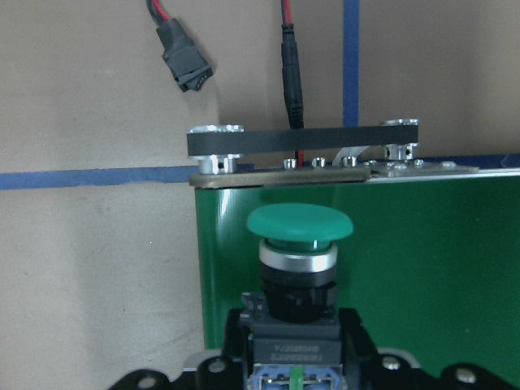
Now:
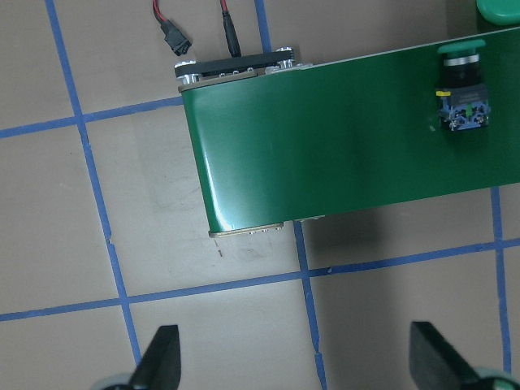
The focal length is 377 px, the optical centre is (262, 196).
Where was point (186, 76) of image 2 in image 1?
[213, 159]
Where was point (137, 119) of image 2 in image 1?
[82, 199]
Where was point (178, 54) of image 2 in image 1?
[185, 88]
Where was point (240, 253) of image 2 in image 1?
out of view
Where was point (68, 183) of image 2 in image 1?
out of view
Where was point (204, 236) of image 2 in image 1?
out of view
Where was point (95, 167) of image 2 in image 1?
out of view
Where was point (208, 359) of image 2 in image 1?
out of view
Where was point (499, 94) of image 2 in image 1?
out of view
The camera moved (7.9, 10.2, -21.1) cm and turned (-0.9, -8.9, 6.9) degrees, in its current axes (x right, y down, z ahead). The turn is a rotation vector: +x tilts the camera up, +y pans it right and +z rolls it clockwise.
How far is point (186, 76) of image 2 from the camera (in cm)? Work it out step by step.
Match in image 1: (213, 159)
Lens distortion: small
Corrected for the turn = (213, 159) rotated by (0.9, 8.9, -6.9) degrees = (267, 156)
Shift in x = 267 - 186 = 81 px
Pixels from centre = 267 - 262 = 5 px
Depth = (focal length * move right - pixels from centre * move ahead) / shift = (377 * 7.9 - 5 * (-21.1)) / 81 = (2978.3 - (-105.5)) / 81 = 3083.8 / 81 = 38.1 cm
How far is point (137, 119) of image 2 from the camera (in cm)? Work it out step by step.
Match in image 1: (82, 199)
Lens distortion: small
Corrected for the turn = (82, 199) rotated by (0.9, 8.9, -6.9) degrees = (151, 210)
Shift in y = 210 - 119 = 91 px
Pixels from centre = 210 - 196 = 14 px
Depth = (focal length * move down - pixels from centre * move ahead) / shift = (377 * 10.2 - 14 * (-21.1)) / 91 = (3845.4 - (-295.4)) / 91 = 4140.8 / 91 = 45.5 cm
